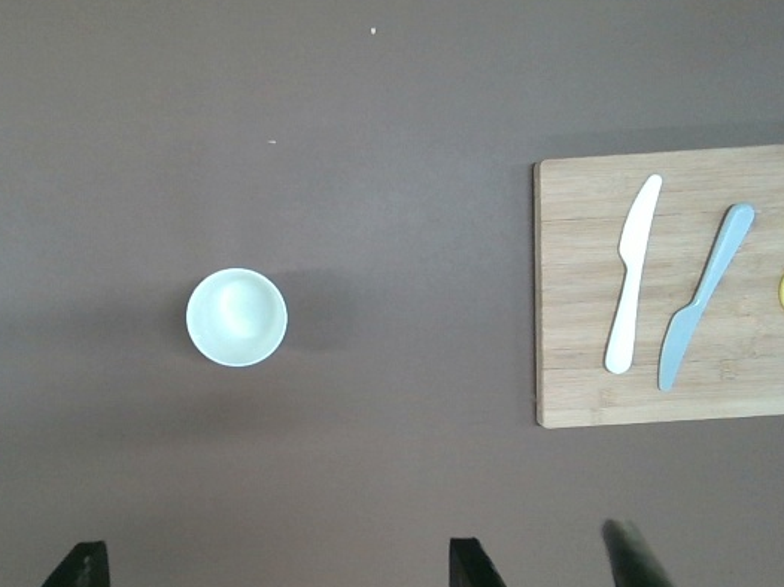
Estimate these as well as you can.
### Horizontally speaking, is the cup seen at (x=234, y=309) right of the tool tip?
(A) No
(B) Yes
A

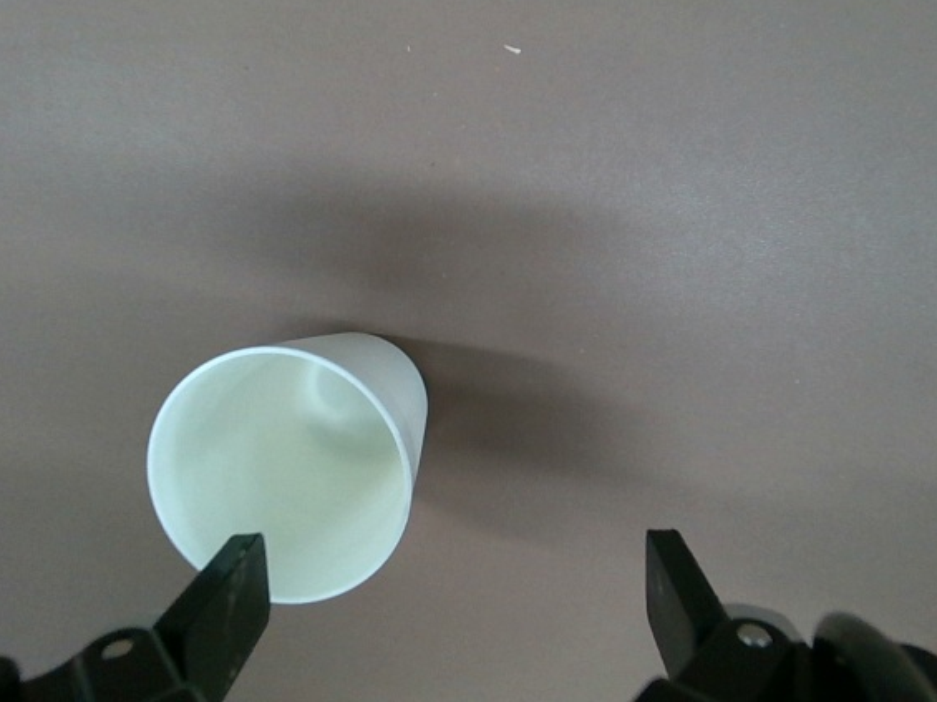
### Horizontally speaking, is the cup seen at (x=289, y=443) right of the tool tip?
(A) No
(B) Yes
A

